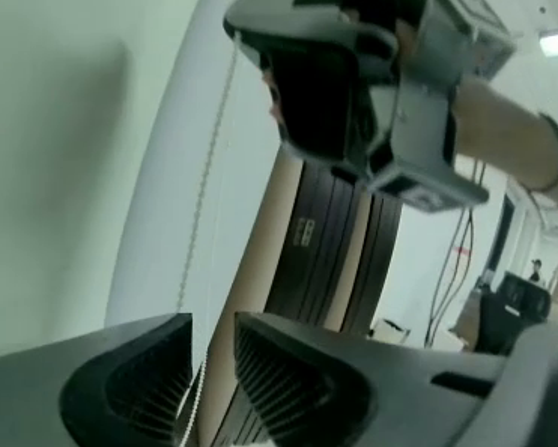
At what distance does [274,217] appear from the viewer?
1.407ft

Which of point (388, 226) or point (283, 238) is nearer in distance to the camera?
point (283, 238)

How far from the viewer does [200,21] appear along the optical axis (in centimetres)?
23.8

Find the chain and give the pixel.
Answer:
(212, 145)

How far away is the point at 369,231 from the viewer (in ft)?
2.26

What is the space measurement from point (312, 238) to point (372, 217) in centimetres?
29.7

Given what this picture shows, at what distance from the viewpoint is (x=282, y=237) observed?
0.45m

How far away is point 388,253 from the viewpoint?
748 mm

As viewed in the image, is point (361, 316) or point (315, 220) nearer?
point (315, 220)

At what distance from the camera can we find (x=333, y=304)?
701 mm

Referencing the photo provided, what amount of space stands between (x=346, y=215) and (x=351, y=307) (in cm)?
31.3

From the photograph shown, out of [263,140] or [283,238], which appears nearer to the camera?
[263,140]

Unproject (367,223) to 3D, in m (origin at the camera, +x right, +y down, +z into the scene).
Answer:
(0.262, 0.002, 0.685)

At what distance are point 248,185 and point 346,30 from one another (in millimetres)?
251

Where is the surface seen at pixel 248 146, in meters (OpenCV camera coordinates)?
(-0.041, -0.114, 0.323)

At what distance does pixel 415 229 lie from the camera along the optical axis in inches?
87.08

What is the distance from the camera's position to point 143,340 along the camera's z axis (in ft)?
0.21

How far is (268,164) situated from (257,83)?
0.12 meters
